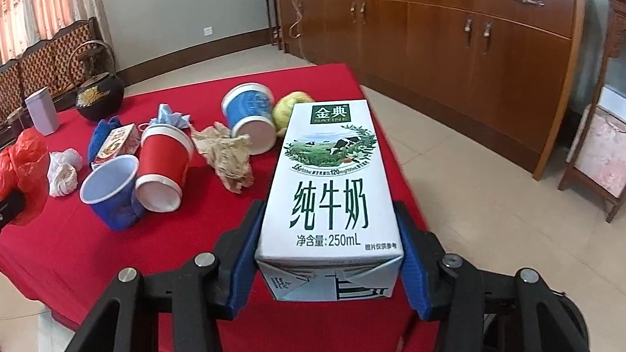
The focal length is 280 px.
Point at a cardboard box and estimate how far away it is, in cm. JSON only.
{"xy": [329, 242], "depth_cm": 9.4}
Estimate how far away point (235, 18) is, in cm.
258.8
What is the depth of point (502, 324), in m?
0.058
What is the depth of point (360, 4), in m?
1.414
